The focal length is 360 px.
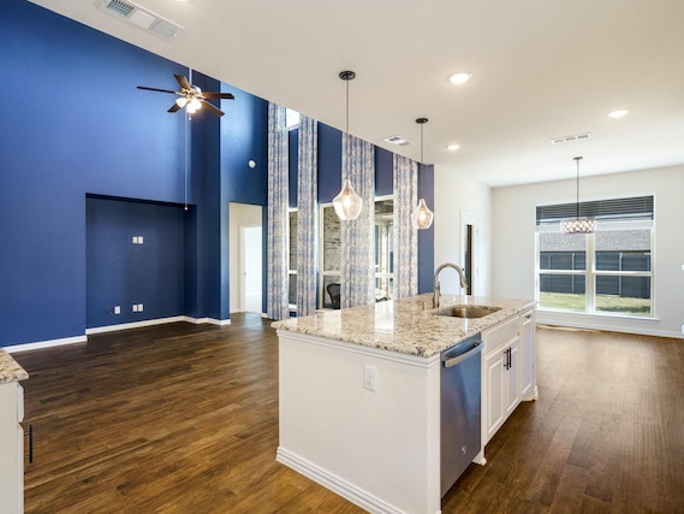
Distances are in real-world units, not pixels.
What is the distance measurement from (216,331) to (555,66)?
5.97 metres

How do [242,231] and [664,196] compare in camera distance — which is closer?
[664,196]

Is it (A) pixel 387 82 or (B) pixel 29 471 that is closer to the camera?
(B) pixel 29 471

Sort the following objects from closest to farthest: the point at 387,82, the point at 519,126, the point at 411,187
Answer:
the point at 387,82 < the point at 519,126 < the point at 411,187

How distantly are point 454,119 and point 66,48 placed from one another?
5.80 meters

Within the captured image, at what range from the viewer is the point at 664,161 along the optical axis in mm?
5634

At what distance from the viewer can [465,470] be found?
7.50 feet

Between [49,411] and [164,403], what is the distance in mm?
918

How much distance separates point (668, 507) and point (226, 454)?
8.67ft

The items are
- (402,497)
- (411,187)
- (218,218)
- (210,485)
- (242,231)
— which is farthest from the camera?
(242,231)

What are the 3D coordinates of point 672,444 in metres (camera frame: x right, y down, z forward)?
(2.40, 1.36, 2.58)

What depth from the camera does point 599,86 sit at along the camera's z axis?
309 cm

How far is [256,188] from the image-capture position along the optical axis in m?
7.70

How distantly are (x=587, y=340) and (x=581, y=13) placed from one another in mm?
5304

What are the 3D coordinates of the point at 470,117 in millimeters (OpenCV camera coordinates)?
(1387, -1501, 3861)

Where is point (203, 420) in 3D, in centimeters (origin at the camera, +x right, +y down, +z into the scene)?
(-114, 135, 300)

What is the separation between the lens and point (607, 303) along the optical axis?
21.8ft

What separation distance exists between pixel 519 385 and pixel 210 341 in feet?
14.6

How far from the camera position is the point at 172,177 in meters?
6.76

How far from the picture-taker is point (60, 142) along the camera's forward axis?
5.42 meters

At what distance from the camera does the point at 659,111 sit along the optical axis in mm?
3634

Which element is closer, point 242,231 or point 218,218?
point 218,218

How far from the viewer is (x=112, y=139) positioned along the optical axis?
5.93 m
